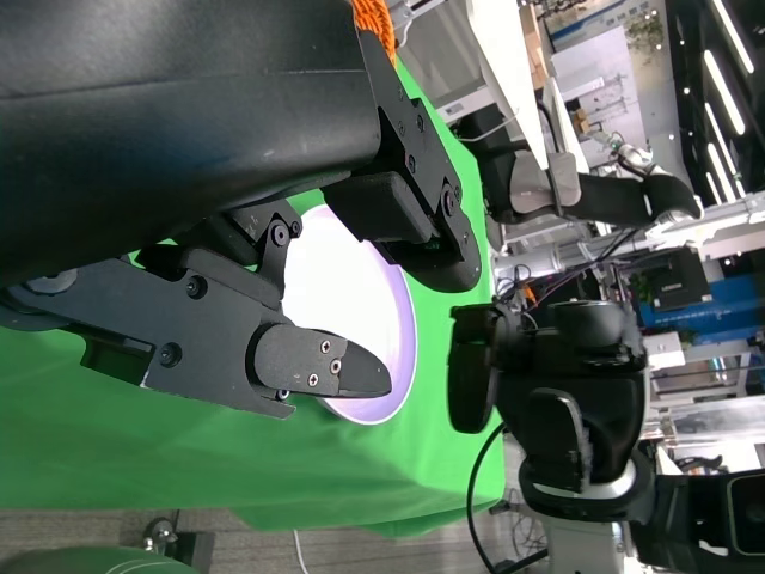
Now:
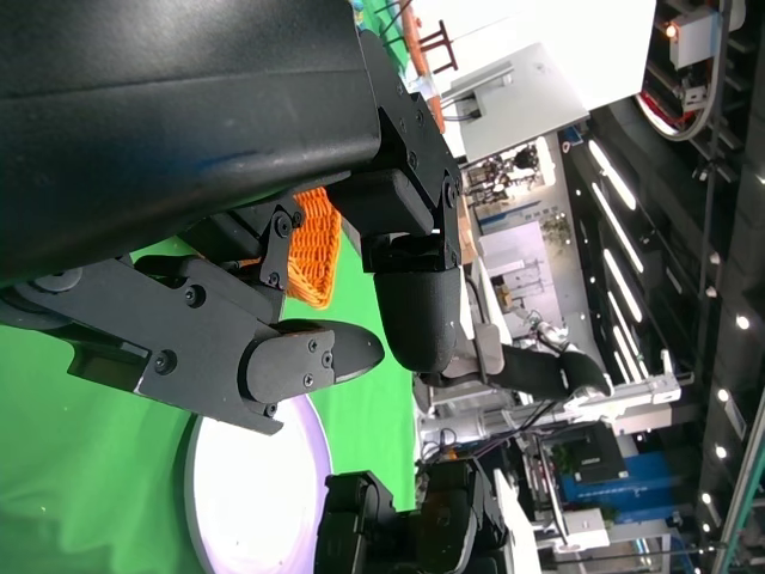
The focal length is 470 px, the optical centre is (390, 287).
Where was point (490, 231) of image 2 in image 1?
[564, 46]
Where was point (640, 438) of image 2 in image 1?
[728, 262]
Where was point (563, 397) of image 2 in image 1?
[645, 224]
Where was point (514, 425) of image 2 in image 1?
[591, 256]
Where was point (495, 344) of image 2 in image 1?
[571, 174]
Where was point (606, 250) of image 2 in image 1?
[707, 51]
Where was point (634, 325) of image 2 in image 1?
[733, 140]
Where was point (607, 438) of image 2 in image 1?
[692, 263]
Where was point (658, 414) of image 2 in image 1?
[750, 236]
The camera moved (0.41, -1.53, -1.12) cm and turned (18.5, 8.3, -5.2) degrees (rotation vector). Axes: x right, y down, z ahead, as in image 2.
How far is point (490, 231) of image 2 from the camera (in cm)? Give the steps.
Match in image 1: (564, 46)
Lens distortion: small
Without the rotation = (564, 46) rotated by (-18.5, -8.3, 5.2) degrees = (489, 232)
Parallax in x = 489 − 490 = -1 px, too small to triangulate
Estimated depth ≈ 558.7 cm
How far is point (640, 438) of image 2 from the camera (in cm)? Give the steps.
Match in image 1: (728, 262)
Lens distortion: small
Without the rotation = (728, 262) rotated by (-18.5, -8.3, 5.2) degrees = (640, 439)
Parallax in y = 439 − 438 = 1 px, too small to triangulate
Estimated depth ≈ 568.1 cm
